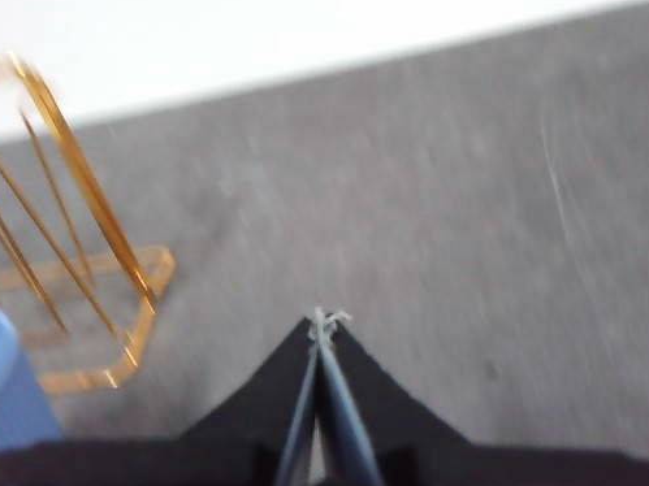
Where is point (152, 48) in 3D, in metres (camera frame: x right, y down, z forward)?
(-0.214, -0.243, 0.725)

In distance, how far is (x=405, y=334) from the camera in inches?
13.16

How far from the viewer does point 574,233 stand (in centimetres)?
37.4

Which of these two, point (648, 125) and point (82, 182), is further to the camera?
point (648, 125)

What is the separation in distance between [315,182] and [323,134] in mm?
99

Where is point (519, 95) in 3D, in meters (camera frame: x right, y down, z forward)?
(0.188, -0.143, 0.561)

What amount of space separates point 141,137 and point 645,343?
0.577m

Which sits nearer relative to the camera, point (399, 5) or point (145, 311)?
point (145, 311)

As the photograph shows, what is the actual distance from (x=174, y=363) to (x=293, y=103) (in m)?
0.401

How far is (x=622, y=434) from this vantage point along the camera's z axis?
259 millimetres

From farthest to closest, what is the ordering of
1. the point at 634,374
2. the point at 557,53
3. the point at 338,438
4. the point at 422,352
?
the point at 557,53 → the point at 422,352 → the point at 634,374 → the point at 338,438

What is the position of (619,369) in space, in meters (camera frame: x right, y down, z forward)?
(0.141, 0.061, 0.285)

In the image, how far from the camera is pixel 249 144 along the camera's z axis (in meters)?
0.606

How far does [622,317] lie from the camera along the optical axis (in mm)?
310

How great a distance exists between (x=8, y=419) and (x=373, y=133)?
1.355 ft

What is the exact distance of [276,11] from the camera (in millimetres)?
702

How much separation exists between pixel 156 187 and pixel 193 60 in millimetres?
246

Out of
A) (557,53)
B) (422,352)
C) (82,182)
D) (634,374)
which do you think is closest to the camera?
(634,374)

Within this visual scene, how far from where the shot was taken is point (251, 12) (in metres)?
0.703

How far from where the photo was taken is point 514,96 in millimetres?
561

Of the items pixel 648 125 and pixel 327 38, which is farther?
pixel 327 38

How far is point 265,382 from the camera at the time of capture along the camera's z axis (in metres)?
0.097

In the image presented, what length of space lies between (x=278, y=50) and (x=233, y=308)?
0.447 meters
